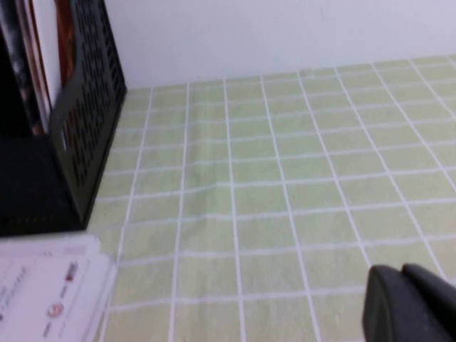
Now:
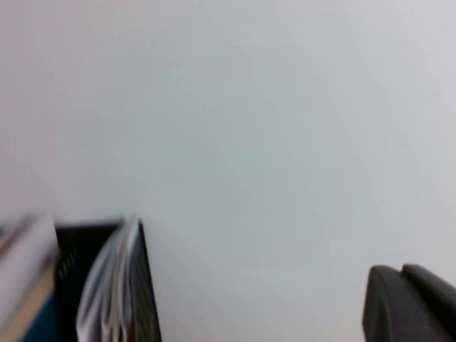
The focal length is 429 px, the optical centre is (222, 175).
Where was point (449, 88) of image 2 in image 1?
out of view
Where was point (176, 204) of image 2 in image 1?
out of view
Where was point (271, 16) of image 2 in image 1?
out of view
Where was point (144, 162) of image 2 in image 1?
out of view
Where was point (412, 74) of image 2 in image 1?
out of view
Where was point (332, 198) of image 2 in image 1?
out of view
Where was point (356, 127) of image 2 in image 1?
out of view
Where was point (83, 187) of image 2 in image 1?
out of view
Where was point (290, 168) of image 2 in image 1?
out of view
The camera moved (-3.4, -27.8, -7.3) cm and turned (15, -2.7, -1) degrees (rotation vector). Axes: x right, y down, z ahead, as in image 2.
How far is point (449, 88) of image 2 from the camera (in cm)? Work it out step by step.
Match in image 1: out of view, so can't triangulate
Depth by eye ≈ 43.7 cm
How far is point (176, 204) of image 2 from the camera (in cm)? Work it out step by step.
Match in image 1: out of view, so can't triangulate
Depth by eye ≈ 47.5 cm
